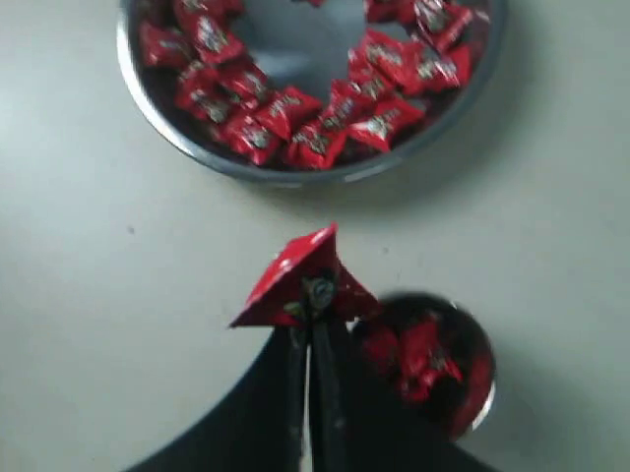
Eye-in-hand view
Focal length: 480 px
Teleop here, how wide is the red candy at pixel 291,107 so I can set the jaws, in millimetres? 33 mm
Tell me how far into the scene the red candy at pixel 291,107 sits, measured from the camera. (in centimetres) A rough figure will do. 30 cm
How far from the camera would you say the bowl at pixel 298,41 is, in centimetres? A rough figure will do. 33 cm
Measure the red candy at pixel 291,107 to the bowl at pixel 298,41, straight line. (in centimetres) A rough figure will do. 6 cm
